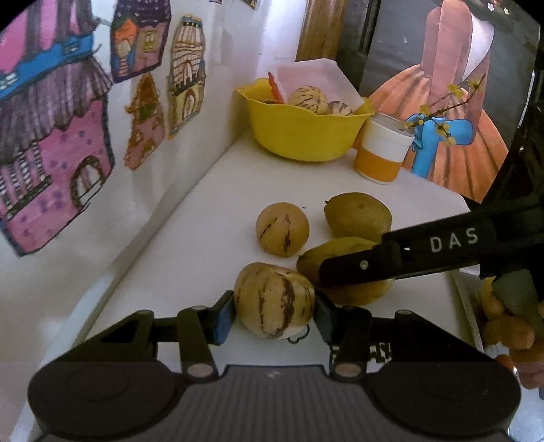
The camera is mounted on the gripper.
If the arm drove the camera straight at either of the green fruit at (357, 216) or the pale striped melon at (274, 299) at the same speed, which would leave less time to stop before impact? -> The pale striped melon
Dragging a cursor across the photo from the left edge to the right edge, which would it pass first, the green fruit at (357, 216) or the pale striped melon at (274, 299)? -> The pale striped melon
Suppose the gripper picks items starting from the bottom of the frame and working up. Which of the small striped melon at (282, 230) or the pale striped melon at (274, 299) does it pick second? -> The small striped melon
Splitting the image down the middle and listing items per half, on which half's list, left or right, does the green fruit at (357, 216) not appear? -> Left
